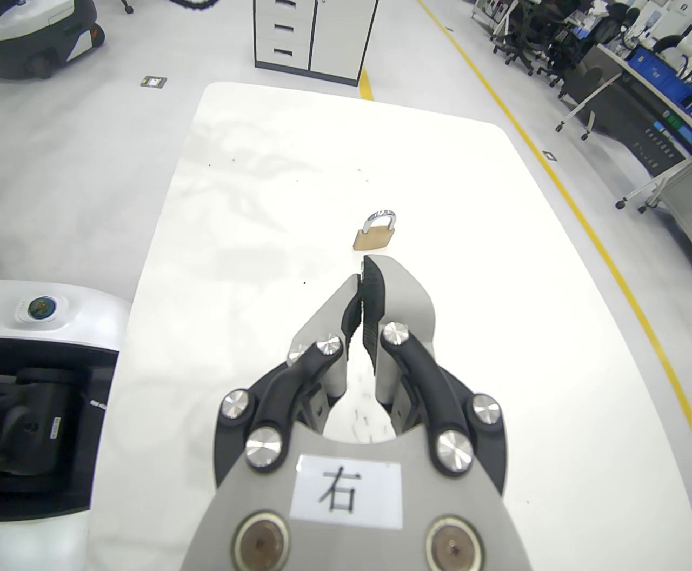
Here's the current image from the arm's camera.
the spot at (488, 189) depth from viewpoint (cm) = 43
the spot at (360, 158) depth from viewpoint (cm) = 41
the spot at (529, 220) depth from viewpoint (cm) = 42
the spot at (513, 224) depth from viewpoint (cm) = 40
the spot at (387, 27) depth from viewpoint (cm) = 280
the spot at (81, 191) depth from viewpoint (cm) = 104
